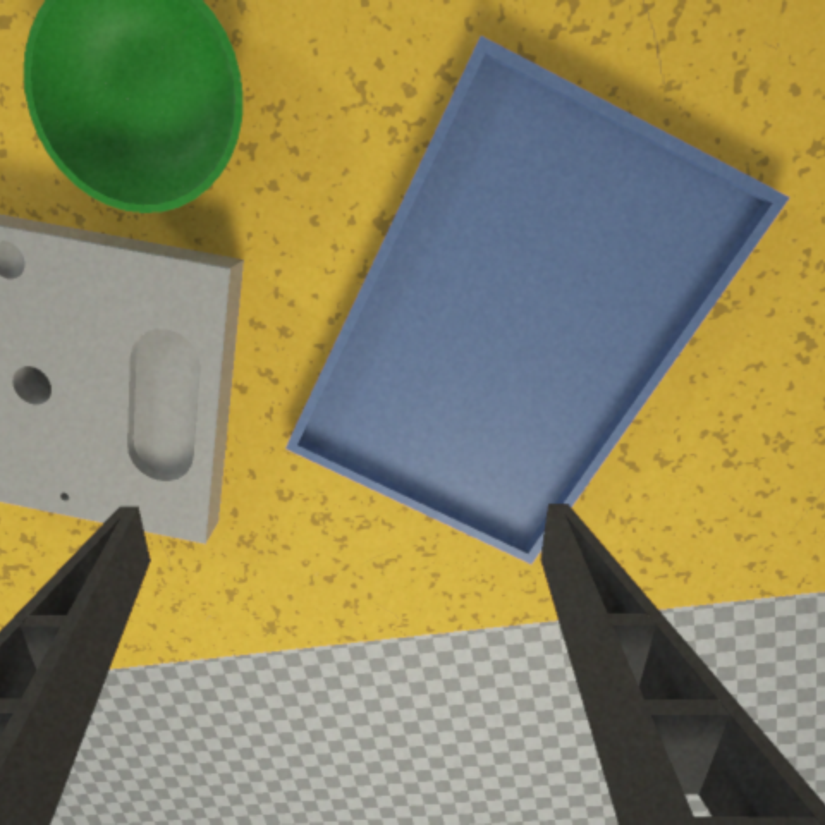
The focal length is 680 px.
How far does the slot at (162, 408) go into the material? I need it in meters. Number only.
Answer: 0.007
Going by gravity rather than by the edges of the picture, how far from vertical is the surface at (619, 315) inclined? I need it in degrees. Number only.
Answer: 90
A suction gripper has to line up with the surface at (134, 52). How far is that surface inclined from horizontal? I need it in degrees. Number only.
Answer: 0
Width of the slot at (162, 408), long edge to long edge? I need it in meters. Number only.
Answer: 0.031
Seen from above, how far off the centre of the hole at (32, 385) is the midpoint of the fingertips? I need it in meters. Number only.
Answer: 0.161
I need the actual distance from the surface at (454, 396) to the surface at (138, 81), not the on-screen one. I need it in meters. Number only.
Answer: 0.179
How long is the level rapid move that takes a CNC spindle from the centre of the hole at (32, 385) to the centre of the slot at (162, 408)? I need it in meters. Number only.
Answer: 0.059
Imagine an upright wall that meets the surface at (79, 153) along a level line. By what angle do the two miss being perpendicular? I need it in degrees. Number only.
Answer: 60
